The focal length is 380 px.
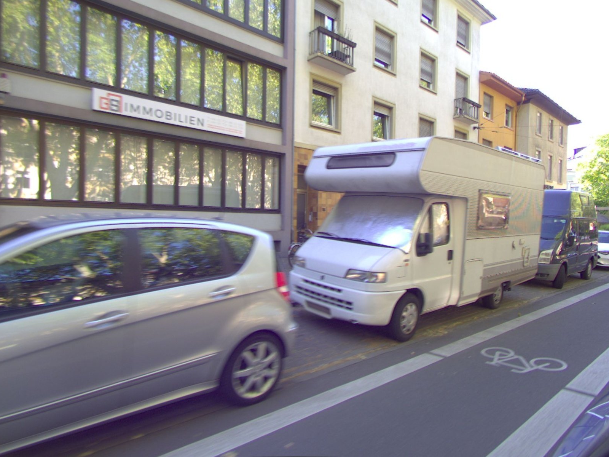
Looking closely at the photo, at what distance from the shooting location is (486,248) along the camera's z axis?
6496mm

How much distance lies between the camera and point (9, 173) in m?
8.22

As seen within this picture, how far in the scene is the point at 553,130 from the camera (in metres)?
29.2

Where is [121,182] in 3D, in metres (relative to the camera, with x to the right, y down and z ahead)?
(-4.80, -1.17, 9.80)

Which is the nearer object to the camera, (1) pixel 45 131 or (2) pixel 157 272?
(2) pixel 157 272

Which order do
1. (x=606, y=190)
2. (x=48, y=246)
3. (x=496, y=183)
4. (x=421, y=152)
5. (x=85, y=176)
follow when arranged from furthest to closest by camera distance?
1. (x=606, y=190)
2. (x=85, y=176)
3. (x=496, y=183)
4. (x=421, y=152)
5. (x=48, y=246)

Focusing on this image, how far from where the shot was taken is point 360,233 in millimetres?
5699

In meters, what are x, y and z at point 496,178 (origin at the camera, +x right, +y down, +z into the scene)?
(3.28, -0.82, 6.53)

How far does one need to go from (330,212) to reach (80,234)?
4.49 meters

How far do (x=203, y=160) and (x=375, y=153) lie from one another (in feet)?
23.5

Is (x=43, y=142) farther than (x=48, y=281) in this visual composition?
Yes

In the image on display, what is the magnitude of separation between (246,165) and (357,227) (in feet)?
23.6

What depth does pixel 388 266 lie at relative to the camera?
4995 millimetres

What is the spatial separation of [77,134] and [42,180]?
1351mm

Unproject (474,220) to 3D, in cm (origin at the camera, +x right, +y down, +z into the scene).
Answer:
(271, -13, 609)

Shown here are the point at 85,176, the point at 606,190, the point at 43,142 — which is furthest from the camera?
the point at 606,190

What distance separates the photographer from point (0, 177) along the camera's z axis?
7899 millimetres

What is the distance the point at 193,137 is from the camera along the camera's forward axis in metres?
10.6

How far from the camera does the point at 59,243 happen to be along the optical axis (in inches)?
99.8

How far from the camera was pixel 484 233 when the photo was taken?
6.40m

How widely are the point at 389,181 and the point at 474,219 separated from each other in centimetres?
177

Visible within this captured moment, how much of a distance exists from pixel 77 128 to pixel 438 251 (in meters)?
8.63

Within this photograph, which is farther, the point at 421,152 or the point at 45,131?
the point at 45,131
